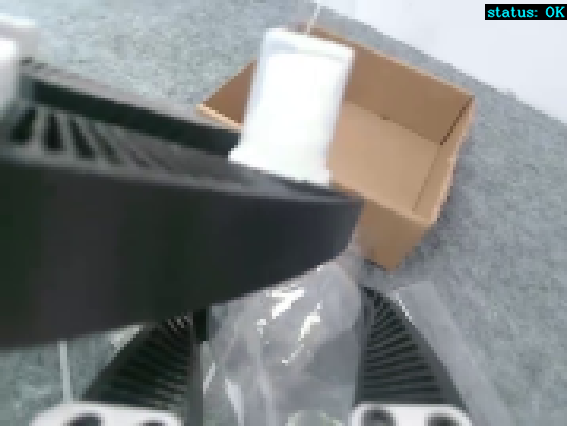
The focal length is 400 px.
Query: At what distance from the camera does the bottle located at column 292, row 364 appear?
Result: 10.1 cm
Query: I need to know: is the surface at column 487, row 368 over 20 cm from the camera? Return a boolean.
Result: true
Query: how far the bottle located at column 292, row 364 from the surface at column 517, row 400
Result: 24.4 cm
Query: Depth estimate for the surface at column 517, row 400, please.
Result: 26.8 cm
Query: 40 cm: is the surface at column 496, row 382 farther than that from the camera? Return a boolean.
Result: false
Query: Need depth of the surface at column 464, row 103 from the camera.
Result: 36.3 cm
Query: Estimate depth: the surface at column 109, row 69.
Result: 40.5 cm
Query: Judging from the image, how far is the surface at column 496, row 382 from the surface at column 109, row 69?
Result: 42.8 cm
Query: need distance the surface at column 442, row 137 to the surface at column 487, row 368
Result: 21.2 cm
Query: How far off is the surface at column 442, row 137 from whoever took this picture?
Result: 39.0 cm
